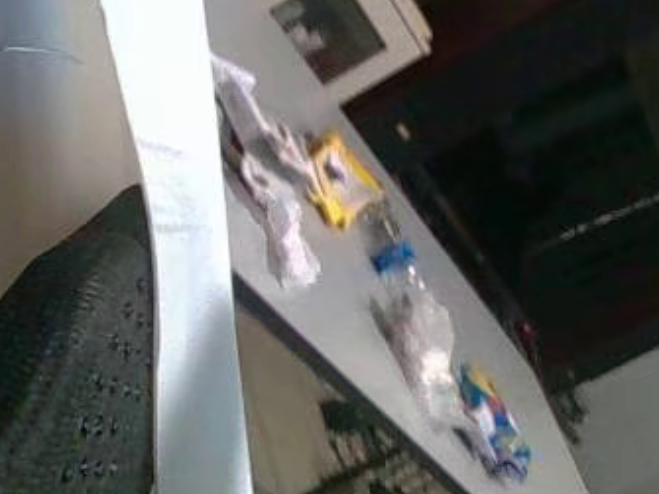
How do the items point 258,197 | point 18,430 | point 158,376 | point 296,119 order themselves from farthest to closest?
point 296,119 > point 258,197 > point 158,376 > point 18,430

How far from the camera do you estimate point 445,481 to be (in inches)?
32.65

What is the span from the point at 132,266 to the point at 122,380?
0.012m

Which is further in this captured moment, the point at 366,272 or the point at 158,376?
the point at 366,272

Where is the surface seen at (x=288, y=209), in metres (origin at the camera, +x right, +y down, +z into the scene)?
(-0.033, -0.032, 0.666)

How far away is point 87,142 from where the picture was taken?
0.323 ft

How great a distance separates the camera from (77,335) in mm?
71

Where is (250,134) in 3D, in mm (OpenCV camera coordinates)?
(-65, -95, 671)

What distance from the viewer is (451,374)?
0.908 meters

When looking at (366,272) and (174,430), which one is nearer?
(174,430)

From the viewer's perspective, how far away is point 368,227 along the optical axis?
0.914 meters

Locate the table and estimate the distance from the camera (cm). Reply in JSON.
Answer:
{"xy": [179, 282], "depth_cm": 9.3}

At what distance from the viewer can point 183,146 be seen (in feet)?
0.315

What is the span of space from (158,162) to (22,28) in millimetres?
26

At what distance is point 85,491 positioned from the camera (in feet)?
0.230

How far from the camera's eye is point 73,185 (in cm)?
9.8

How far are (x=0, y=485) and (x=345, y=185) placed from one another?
0.806 m
